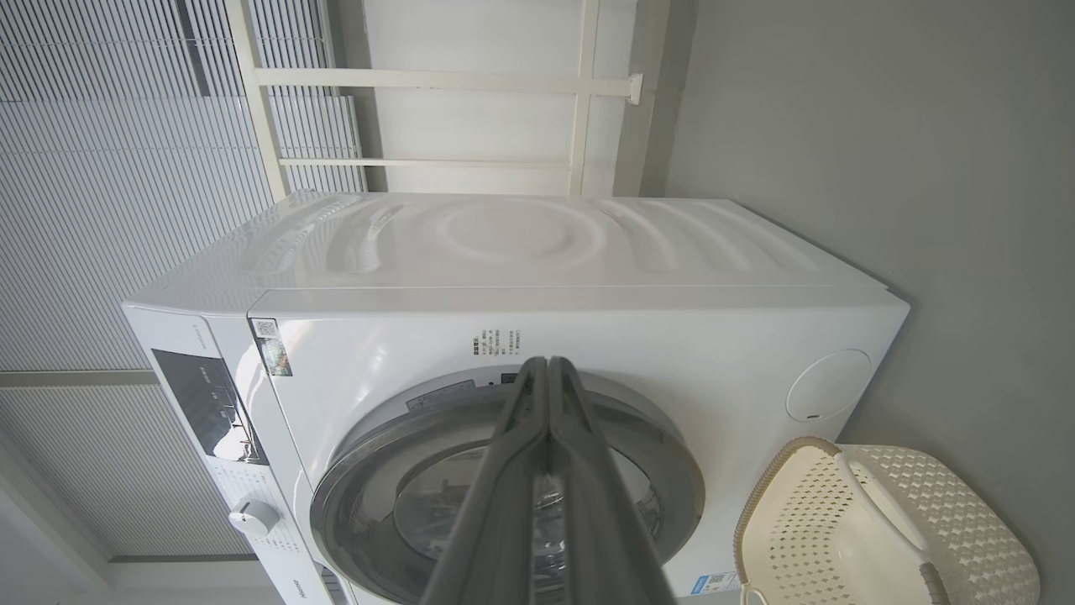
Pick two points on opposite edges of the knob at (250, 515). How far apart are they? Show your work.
Physical size ~ 5.5 cm
Endpoints: (236, 504), (269, 530)
Apparent size = sqrt((269 - 236)**2 + (530 - 504)**2) = 42 px
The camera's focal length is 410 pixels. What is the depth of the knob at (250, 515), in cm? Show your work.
Distance from the camera = focal length * physical size / apparent size = 410 * 5.5 / 42 = 53.7 cm
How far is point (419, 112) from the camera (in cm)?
118.0
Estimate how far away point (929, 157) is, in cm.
44.1
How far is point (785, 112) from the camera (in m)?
0.678
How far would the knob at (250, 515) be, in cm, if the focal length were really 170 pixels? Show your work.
Distance from the camera = focal length * physical size / apparent size = 170 * 5.5 / 42 = 22.3 cm
